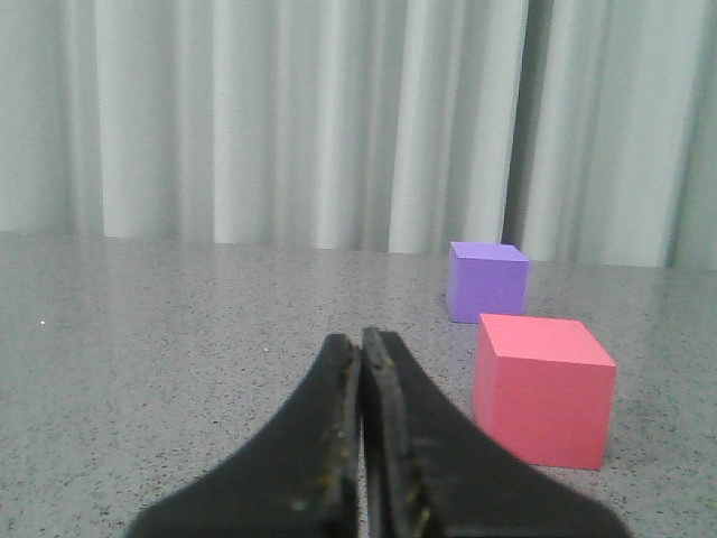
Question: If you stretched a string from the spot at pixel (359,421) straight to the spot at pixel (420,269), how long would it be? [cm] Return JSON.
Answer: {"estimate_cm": 54.3}

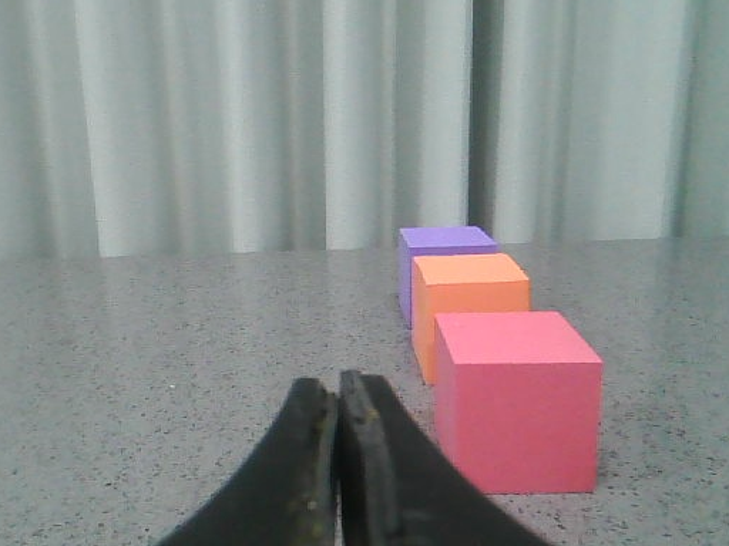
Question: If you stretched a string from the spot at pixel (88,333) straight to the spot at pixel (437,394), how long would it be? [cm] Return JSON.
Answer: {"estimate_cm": 28.1}

